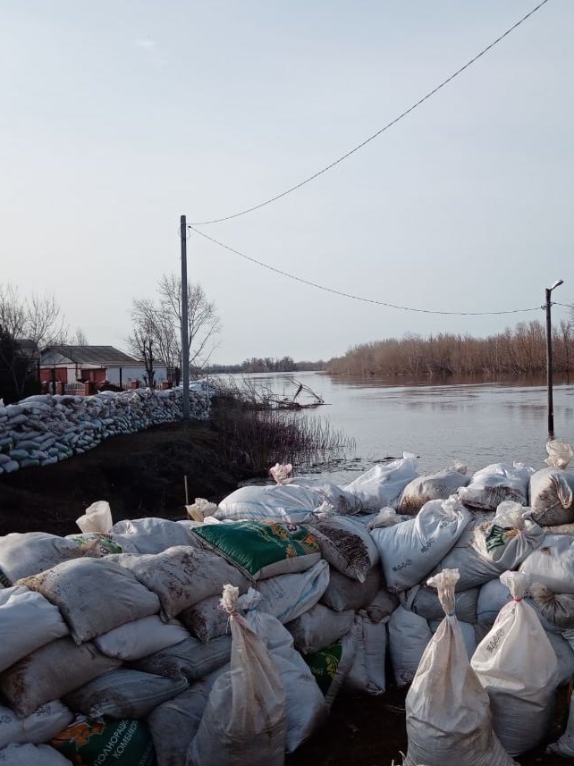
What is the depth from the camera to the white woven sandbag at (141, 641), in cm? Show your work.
Opposite edges: (102, 653), (178, 622)
Real size across the view ≈ 31.5 cm
Apparent size = √((178 - 102)² + (653 - 622)²) = 82 px
Focal length ≈ 810 px
Distance from the camera = focal length × real size / apparent size = 810 × 31.5 / 82 = 311.2 cm
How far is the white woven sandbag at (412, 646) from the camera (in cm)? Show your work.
Opposite edges: (425, 618), (395, 683)
Real size across the view ≈ 34.8 cm
Apparent size = √((425 - 395)² + (683 - 618)²) = 72 px
Distance from the camera = focal length × real size / apparent size = 810 × 34.8 / 72 = 391.5 cm
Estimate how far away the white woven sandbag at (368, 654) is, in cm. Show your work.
Opposite edges: (375, 622), (364, 692)
Real size across the view ≈ 33.8 cm
Apparent size = √((375 - 364)² + (692 - 622)²) = 71 px
Distance from the camera = focal length × real size / apparent size = 810 × 33.8 / 71 = 385.6 cm
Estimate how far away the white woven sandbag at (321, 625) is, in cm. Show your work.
Opposite edges: (297, 649), (354, 611)
Real size across the view ≈ 30.9 cm
Apparent size = √((354 - 297)² + (649 - 611)²) = 69 px
Distance from the camera = focal length × real size / apparent size = 810 × 30.9 / 69 = 362.7 cm
